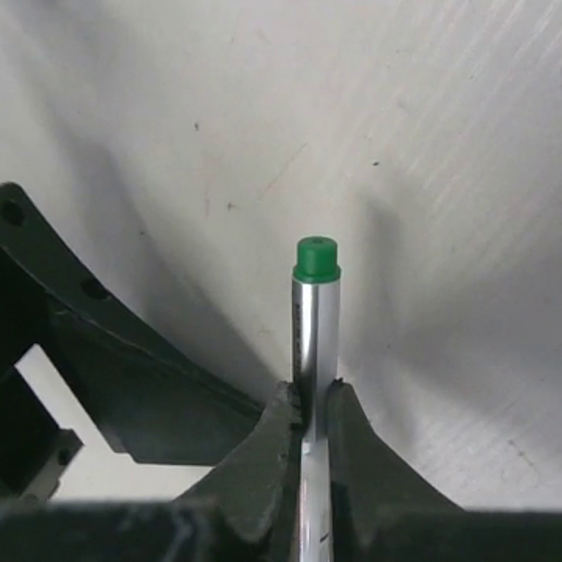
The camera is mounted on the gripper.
* **viewer distance to the pen at [316, 272]:** 5.1 inches
